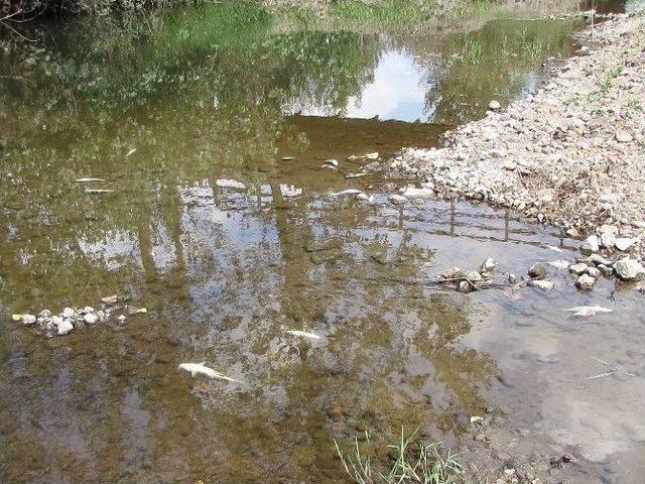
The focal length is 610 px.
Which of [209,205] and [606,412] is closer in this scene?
[606,412]

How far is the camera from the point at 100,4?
2762 cm

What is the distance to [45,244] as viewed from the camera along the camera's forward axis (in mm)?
7016

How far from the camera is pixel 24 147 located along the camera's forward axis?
33.8 ft

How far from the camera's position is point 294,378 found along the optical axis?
4.79 meters

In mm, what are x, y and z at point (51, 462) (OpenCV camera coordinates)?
(-1766, 1437, 4012)

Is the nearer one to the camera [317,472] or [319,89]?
[317,472]

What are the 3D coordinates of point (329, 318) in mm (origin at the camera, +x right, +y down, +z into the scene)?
(59, 684, 5527)

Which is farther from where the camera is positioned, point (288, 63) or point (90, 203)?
point (288, 63)

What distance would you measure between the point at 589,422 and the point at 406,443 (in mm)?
1304

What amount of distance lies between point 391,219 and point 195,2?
2664cm

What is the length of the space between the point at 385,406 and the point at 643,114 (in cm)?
729

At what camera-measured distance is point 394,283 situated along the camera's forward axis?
602 cm

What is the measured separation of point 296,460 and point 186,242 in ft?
11.6

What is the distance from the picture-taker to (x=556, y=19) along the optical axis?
25094 millimetres

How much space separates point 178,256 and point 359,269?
1.96 metres

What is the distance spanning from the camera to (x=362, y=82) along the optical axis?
579 inches

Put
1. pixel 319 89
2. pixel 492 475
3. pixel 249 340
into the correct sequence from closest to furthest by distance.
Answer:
pixel 492 475 < pixel 249 340 < pixel 319 89

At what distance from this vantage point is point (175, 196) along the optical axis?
8281 mm

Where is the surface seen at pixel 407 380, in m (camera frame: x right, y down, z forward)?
(0.65, 1.07, 4.73)

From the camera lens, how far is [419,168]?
345 inches

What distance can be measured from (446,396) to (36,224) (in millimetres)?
5508

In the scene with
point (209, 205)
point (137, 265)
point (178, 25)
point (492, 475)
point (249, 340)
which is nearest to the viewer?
point (492, 475)
